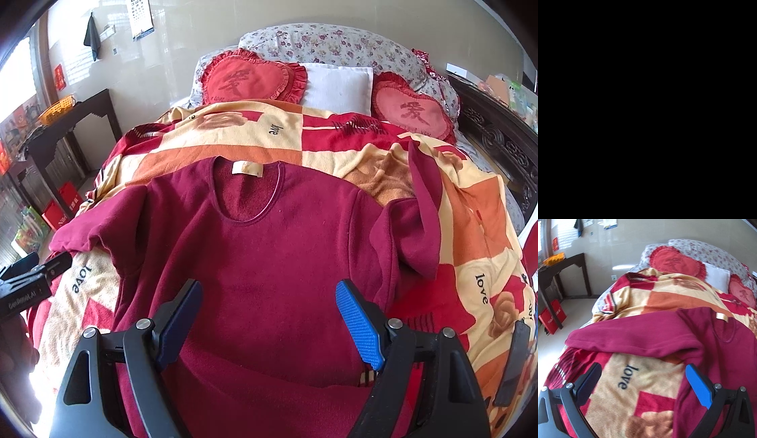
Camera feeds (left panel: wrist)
the spot at pixel (166, 181) / the white pillow @ (340, 88) distance:
66.8 cm
distance from the spot at pixel (263, 195) to the spot at pixel (294, 151):
10.7 cm
sensor-to-spot at pixel (165, 200) distance:
27.9 cm
the spot at pixel (304, 157) depth estimate:
31.0 cm
sensor-to-spot at pixel (193, 260) distance:
23.3 cm
